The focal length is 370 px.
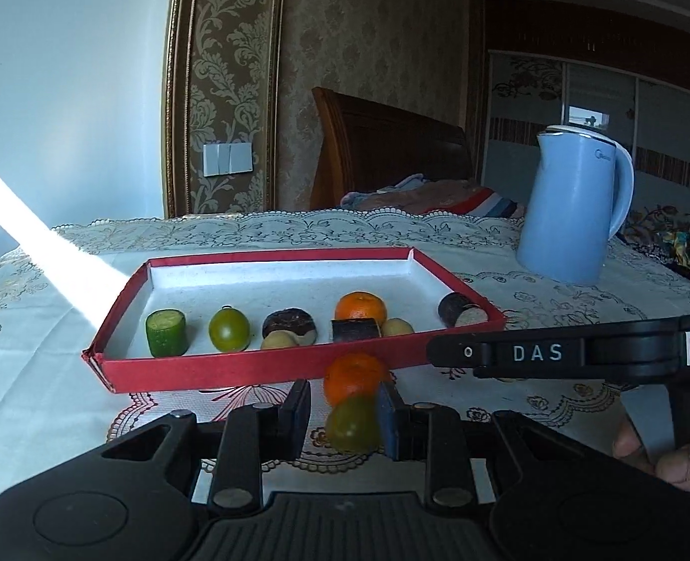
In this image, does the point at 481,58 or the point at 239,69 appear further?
the point at 481,58

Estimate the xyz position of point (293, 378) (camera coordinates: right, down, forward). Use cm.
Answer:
(-3.5, 6.7, 24.9)

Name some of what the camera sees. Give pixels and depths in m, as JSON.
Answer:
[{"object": "red tray", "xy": [268, 366], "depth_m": 0.238}, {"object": "green fruit", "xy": [352, 423], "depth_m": 0.183}, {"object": "tablecloth", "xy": [38, 366], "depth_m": 0.226}]

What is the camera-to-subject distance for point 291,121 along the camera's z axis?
1227 mm

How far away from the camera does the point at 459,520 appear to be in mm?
52

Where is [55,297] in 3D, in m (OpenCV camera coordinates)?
(-0.338, 0.015, 0.342)

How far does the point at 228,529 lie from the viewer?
49mm

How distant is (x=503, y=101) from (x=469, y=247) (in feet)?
11.398

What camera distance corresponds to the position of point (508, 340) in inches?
5.39

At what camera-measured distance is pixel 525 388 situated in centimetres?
25.7

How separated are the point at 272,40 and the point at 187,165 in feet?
1.627

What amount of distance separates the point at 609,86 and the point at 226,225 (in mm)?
3795

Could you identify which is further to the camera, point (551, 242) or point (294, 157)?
point (294, 157)

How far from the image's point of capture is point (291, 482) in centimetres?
17.5

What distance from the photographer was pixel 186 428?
0.277 ft

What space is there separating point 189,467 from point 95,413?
0.178 metres

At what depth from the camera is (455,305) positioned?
1.051 feet
